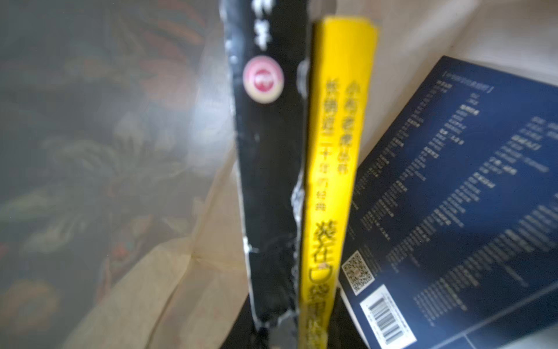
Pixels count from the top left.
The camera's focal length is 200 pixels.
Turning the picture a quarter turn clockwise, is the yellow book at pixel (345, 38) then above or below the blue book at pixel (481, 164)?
above
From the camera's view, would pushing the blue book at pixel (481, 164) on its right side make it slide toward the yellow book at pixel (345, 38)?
yes
